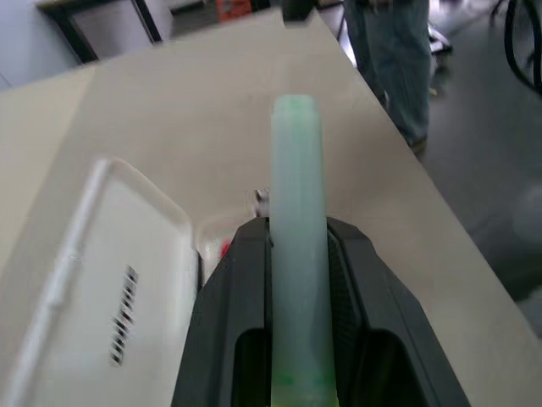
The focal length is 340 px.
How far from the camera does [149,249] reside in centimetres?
21.8

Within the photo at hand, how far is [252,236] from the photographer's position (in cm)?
8.1

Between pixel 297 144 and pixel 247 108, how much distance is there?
0.316 metres

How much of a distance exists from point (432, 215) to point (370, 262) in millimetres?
187

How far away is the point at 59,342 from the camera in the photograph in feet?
0.463

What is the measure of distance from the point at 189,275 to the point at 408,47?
108.8 cm

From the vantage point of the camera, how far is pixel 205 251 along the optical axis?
26.2 cm

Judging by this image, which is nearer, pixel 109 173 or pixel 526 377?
pixel 526 377

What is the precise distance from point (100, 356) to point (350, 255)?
14.2 cm

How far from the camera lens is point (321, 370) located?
0.073 meters

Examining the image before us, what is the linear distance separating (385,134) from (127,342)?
0.859ft

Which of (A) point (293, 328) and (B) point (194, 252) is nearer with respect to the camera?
(A) point (293, 328)

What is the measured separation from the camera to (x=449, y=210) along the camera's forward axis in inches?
9.17

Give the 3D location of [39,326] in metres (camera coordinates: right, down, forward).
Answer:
(-0.094, 0.050, 0.135)

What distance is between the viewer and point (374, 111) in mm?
333

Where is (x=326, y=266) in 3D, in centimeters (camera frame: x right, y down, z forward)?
(1.4, 1.5, 8.1)

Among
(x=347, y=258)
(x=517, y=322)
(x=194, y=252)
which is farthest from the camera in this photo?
(x=194, y=252)

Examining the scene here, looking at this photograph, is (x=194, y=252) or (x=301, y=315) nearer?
(x=301, y=315)

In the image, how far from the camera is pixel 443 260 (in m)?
0.209

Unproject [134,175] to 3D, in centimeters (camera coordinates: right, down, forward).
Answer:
(-9.2, -2.0, 22.6)

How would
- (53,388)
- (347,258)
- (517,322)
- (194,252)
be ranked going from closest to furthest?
(347,258), (53,388), (517,322), (194,252)

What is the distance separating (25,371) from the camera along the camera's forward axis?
12.5cm

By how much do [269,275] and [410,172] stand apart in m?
0.229
